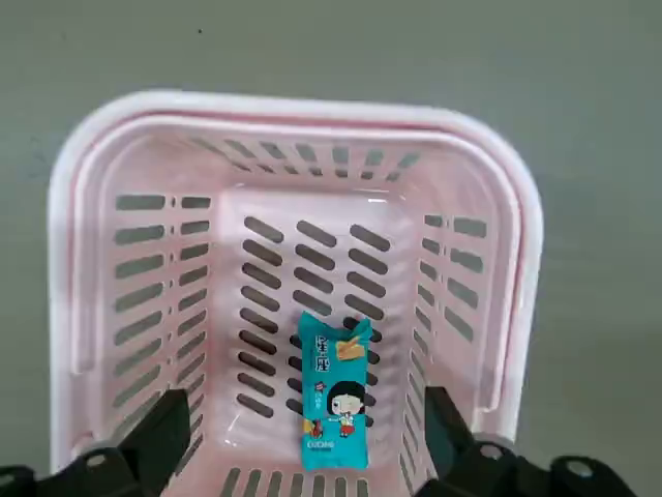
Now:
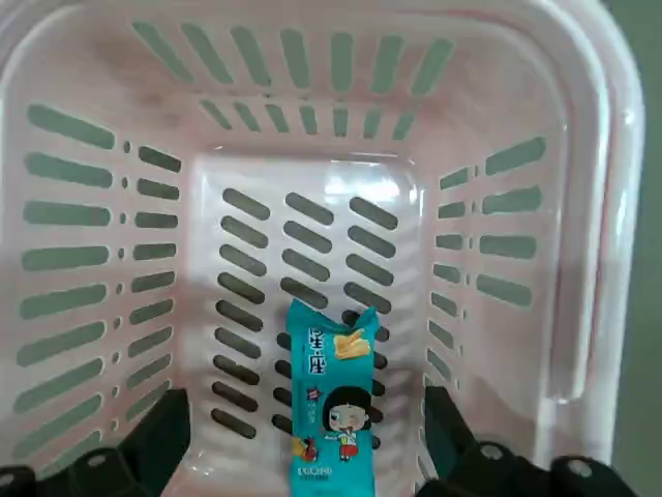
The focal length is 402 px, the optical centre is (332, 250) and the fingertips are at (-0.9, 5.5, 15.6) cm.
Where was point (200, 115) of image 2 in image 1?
[227, 167]
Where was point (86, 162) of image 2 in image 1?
[148, 224]
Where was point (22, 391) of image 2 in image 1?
[117, 394]
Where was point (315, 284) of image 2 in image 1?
[321, 296]
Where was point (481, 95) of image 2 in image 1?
[446, 179]
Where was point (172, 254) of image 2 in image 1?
[205, 274]
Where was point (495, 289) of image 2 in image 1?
[455, 322]
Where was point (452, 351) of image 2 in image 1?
[427, 358]
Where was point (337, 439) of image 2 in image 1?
[338, 421]
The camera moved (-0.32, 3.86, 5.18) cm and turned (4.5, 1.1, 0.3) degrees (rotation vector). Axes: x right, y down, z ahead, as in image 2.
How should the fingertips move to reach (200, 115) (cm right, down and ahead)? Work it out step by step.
Same point in image 1: (227, 167)
Lens distortion: small
With the camera's turn undone = (227, 167) rotated by (-4.5, -1.1, -0.3) degrees = (220, 200)
Disparity in y = 200 - 115 = 85 px
Pixels from centre = 200 - 250 = -50 px
Depth = (focal length * move down - pixels from centre * move ahead) / disparity = (402 * 3.86 - (-50) * 5.18) / 85 = (1551.72 - (-259)) / 85 = 1810.72 / 85 = 21.3 cm
Right of the camera = (x - centre x) * depth / focal length = (200 - 332) * 21.3 / 402 = -7.0 cm
Down from the camera = (y - centre y) * depth / focal length = (115 - 250) * 21.3 / 402 = -7.2 cm
Offset = (right, down, depth) - fingertips = (-7.0, -7.2, 21.3) - (-0.9, 5.5, 15.6) = (-6.1, -12.7, 5.7) cm
Between the fingers? no
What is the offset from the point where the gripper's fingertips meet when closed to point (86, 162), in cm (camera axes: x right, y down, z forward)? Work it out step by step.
Same point in image 1: (148, 224)
Lens distortion: small
With the camera's turn undone = (148, 224) rotated by (-4.5, -1.1, -0.3) degrees = (139, 257)
Disparity in y = 257 - 162 = 95 px
Pixels from centre = 257 - 250 = 7 px
Depth = (focal length * move down - pixels from centre * move ahead) / disparity = (402 * 3.86 - 7 * 5.18) / 95 = (1551.72 - 36.26) / 95 = 1515.46 / 95 = 16.0 cm
Right of the camera = (x - centre x) * depth / focal length = (86 - 332) * 16.0 / 402 = -9.8 cm
Down from the camera = (y - centre y) * depth / focal length = (162 - 250) * 16.0 / 402 = -3.5 cm
Offset = (right, down, depth) - fingertips = (-9.8, -3.5, 16.0) - (-0.9, 5.5, 15.6) = (-8.9, -9.0, 0.4) cm
Between the fingers? no
